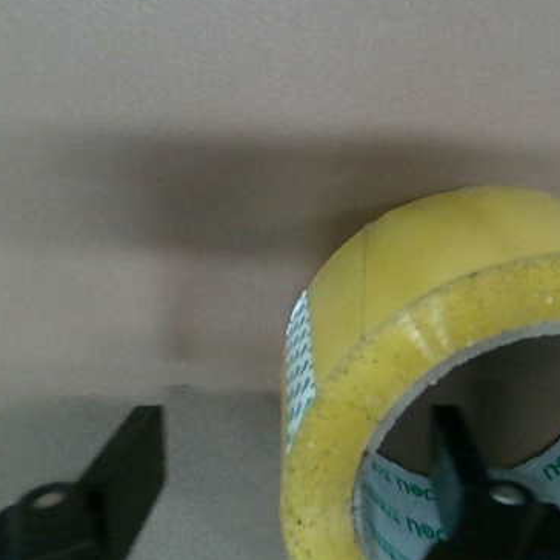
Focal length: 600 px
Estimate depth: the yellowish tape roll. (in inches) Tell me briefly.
Its depth is about 4.4 in.
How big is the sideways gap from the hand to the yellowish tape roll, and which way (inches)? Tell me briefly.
Should be 1.4 in to the right.
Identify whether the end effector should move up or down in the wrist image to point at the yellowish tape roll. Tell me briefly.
Move the hand up.
